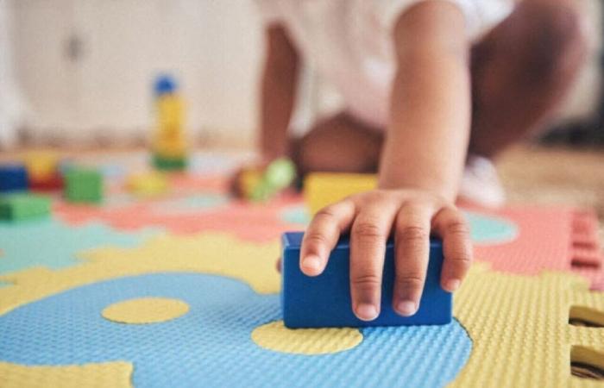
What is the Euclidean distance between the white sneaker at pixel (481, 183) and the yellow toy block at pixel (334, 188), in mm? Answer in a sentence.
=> distance from the white sneaker at pixel (481, 183) to the yellow toy block at pixel (334, 188) is roughly 190mm
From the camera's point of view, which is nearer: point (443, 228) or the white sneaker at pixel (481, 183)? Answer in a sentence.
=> Measured from the camera, the closer of point (443, 228) and the white sneaker at pixel (481, 183) is point (443, 228).
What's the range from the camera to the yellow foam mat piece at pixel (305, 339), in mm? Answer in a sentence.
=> From the viewpoint of this photo, the yellow foam mat piece at pixel (305, 339) is 488mm away.
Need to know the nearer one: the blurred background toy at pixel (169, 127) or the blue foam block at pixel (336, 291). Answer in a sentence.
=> From the camera's viewpoint, the closer of the blurred background toy at pixel (169, 127) and the blue foam block at pixel (336, 291) is the blue foam block.
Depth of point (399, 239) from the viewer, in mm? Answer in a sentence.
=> Point (399, 239) is at a depth of 489mm.
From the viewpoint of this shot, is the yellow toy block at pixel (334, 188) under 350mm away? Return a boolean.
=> false
